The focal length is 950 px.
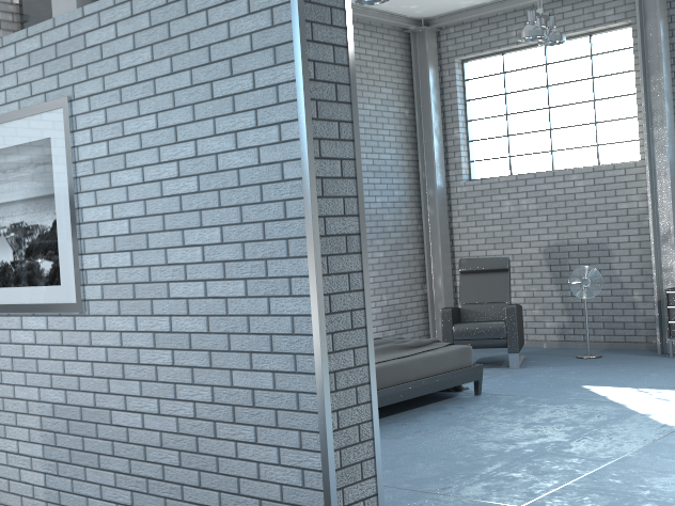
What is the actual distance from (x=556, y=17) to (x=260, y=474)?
831 centimetres

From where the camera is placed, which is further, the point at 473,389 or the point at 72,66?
the point at 473,389

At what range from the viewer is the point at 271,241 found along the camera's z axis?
3579 mm

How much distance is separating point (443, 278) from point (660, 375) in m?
3.50

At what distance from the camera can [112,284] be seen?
13.9ft

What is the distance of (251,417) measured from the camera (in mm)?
3699

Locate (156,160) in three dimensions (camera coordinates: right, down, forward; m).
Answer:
(-0.77, -0.39, 3.99)

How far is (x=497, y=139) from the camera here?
1149 centimetres

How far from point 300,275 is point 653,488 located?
2470 millimetres

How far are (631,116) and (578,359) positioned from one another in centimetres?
272

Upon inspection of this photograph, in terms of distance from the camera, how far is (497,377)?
8.93 m

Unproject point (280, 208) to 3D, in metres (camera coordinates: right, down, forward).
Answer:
(-0.21, -0.17, 3.54)

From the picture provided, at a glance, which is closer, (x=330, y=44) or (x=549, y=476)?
(x=330, y=44)

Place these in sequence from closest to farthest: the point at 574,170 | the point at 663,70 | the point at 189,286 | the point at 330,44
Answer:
the point at 330,44, the point at 189,286, the point at 663,70, the point at 574,170

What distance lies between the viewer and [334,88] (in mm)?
3575

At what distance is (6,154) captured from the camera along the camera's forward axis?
4.73 metres

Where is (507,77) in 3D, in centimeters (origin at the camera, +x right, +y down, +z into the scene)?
(202, -209, 1135)

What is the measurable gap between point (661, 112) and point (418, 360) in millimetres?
4229

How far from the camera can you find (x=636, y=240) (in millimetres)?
10245

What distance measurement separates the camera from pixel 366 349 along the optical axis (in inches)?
144

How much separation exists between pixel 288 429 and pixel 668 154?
23.7 feet

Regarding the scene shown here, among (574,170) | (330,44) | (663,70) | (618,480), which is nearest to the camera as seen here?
(330,44)

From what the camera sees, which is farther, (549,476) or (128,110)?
(549,476)
